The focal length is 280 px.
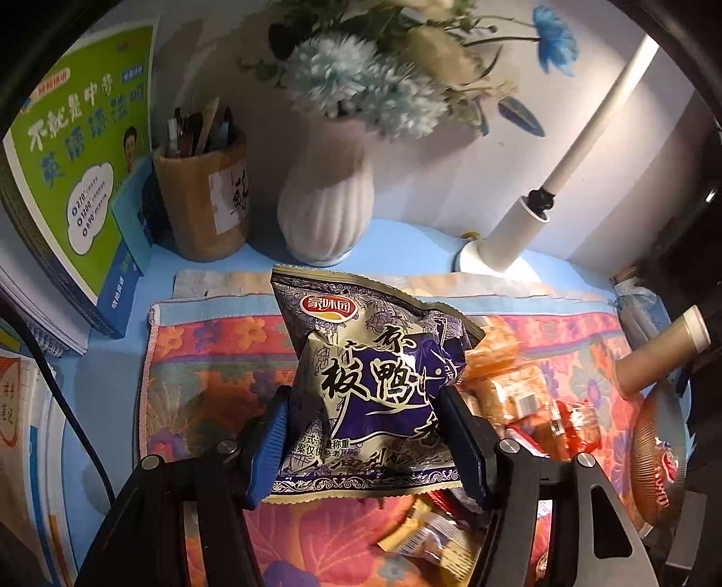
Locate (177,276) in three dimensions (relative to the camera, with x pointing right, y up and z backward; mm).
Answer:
(-189, 44, -236)

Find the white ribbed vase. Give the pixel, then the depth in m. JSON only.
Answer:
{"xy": [325, 212], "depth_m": 0.218}

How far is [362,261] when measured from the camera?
307 millimetres

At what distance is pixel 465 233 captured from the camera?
1.247 feet

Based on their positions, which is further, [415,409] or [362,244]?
[362,244]

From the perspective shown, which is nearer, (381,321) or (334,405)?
(334,405)

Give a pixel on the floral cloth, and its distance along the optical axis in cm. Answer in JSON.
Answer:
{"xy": [212, 361], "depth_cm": 19.8}

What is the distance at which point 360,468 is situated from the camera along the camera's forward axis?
0.098m

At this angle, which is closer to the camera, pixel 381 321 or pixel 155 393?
pixel 381 321

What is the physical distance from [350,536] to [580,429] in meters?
0.213

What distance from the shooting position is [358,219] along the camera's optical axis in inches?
9.33

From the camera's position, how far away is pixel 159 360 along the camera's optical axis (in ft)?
0.603

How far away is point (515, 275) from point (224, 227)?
36.1cm

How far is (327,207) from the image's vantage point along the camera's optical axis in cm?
21.5

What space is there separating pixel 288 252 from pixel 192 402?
183 millimetres

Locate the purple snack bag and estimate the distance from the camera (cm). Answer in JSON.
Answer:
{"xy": [374, 388], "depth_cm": 9.7}

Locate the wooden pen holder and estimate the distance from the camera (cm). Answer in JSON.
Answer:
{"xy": [203, 203], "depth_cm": 20.0}

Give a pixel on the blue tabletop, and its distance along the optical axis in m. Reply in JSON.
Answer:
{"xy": [406, 239], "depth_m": 0.345}

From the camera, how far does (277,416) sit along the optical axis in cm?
9.0

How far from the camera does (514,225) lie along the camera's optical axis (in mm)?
278

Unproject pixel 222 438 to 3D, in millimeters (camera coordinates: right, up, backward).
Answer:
(-104, -88, -175)

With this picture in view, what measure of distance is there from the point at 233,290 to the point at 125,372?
135mm
